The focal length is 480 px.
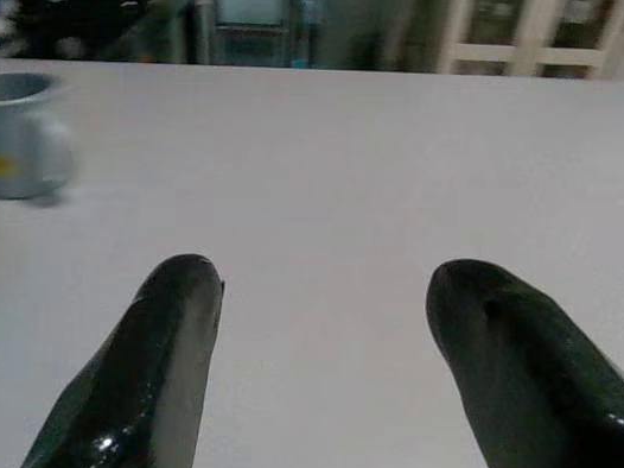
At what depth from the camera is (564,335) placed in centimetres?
7.0

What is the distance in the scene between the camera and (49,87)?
1.184 ft

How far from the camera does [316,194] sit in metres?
0.375

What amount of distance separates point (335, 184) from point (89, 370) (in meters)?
0.337

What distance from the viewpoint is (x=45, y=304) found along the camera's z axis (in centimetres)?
24.4

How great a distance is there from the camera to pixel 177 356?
0.066 m

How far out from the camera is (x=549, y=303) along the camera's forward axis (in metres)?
0.078

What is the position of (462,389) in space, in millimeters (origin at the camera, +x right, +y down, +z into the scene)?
(28, 29, 92)

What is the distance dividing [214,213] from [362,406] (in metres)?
0.186

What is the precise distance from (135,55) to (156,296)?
3.257 feet

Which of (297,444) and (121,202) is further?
(121,202)

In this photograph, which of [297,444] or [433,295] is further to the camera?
[297,444]

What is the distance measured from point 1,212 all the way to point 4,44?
2.134 feet

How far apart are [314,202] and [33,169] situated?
20.3 cm

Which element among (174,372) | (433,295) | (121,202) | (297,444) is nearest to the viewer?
(174,372)

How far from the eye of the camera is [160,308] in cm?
7.3

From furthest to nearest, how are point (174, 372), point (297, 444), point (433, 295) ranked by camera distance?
point (297, 444), point (433, 295), point (174, 372)

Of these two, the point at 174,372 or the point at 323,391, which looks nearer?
the point at 174,372

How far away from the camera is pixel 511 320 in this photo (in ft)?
0.248

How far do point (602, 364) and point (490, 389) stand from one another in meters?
0.018

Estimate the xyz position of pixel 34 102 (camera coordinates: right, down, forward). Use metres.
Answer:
(-0.187, -0.088, 0.316)

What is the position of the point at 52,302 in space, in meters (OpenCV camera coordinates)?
(-0.137, 0.036, 0.246)

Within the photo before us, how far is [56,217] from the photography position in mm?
324
